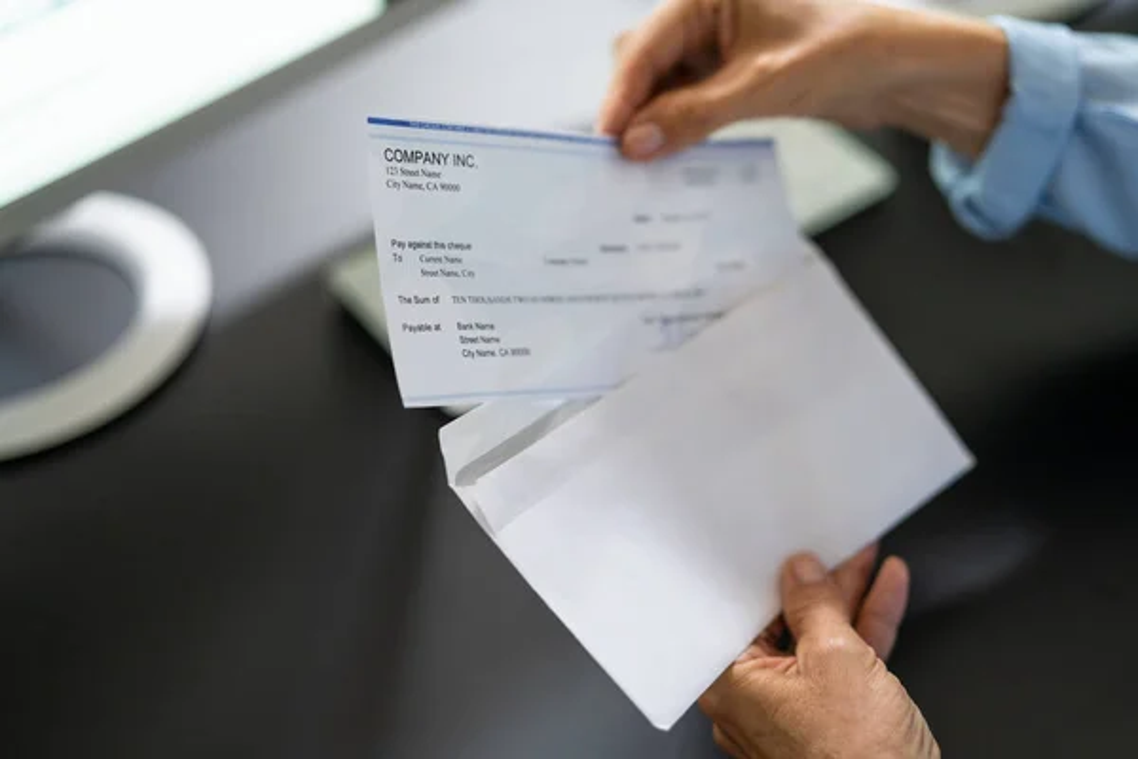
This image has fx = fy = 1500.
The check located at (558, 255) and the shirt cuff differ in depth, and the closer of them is the check.
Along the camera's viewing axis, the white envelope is 23.2 inches out.
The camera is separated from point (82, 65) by 23.5 inches.
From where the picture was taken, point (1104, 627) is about 23.9 inches away.
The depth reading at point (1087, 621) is 24.0 inches.
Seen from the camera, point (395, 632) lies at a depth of 23.7 inches.
